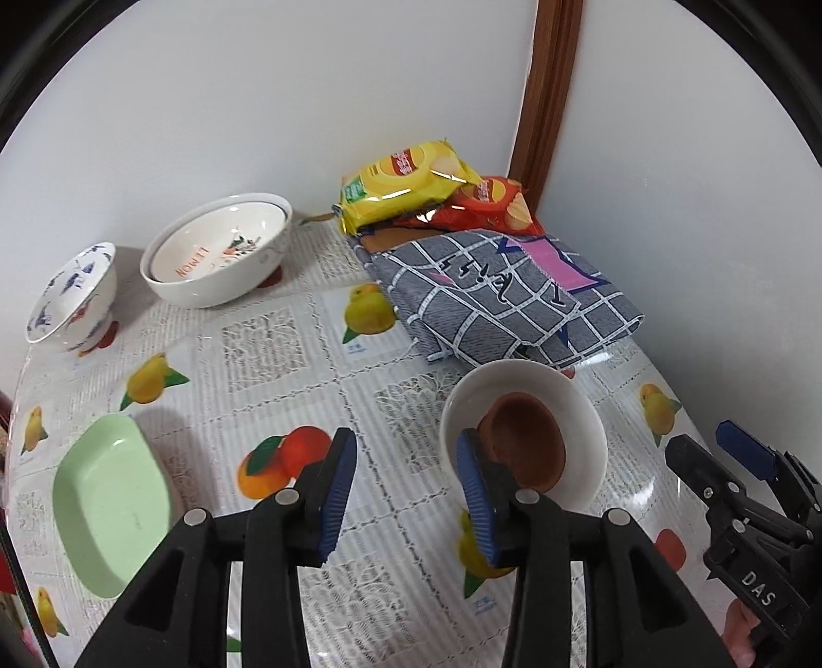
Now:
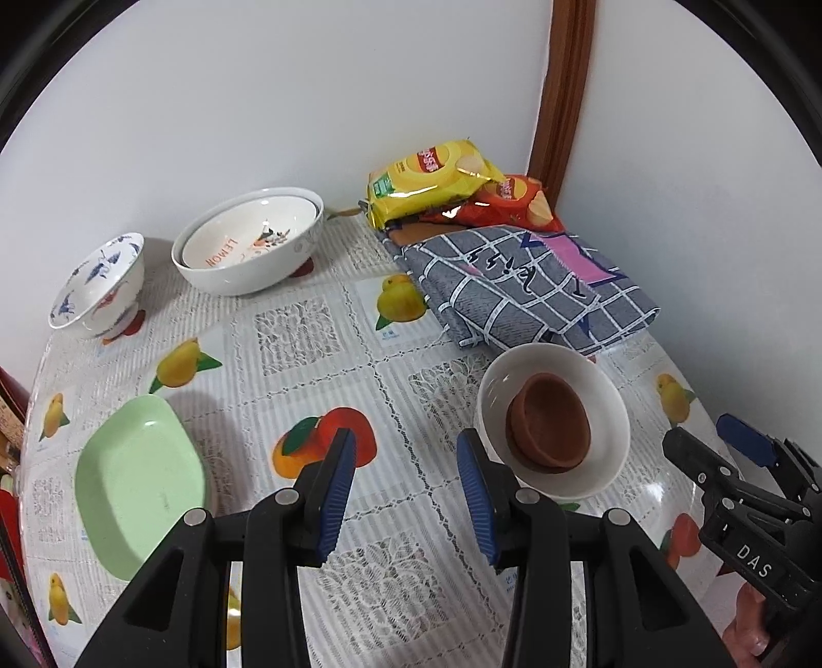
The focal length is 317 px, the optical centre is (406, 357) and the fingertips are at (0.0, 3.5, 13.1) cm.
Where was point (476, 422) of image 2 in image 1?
[443, 443]
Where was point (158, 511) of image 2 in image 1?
[130, 529]
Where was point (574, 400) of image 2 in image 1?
[547, 419]
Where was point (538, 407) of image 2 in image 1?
[508, 428]
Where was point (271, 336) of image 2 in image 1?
[237, 351]
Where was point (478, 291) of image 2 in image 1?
[447, 303]
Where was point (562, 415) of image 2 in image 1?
[535, 436]
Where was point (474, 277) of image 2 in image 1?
[444, 287]
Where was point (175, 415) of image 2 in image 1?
[143, 434]
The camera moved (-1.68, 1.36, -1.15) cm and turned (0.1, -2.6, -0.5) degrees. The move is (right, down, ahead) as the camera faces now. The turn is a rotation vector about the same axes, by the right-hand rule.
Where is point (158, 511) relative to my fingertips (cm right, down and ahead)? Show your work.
In image 1: (130, 529)
Lens distortion: too large to triangulate
Estimated depth ≈ 17.1 cm
Right of the camera ≈ -19.7 cm
Down from the camera ≈ 12.2 cm
From the fingertips = (right, down, depth) − fingertips = (-19.7, 12.2, 17.1) − (0.0, 3.5, 13.1) = (-19.7, 8.7, 4.0) cm
If I closed now, would that point be between the fingertips? no
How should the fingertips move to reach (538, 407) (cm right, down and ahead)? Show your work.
In image 1: (508, 428)
Lens distortion: small
Without the rotation = (508, 428) rotated by (-0.1, 2.6, 0.5) degrees = (524, 431)
Shift in y = 431 − 407 = 24 px
Pixels from centre = 431 − 357 = 74 px
Depth = (focal length × move down − pixels from centre × move ahead) ÷ shift = (317 × 1.36 − 74 × (-1.15)) ÷ 24 = (431.12 − (-85.1)) ÷ 24 = 516.22 ÷ 24 = 21.5 cm
Right of the camera ≈ 9.6 cm
Down from the camera ≈ 3.6 cm
From the fingertips = (right, down, depth) − fingertips = (9.6, 3.6, 21.5) − (0.0, 3.5, 13.1) = (9.6, 0.1, 8.4) cm
If I closed now, would that point be between the fingertips? no
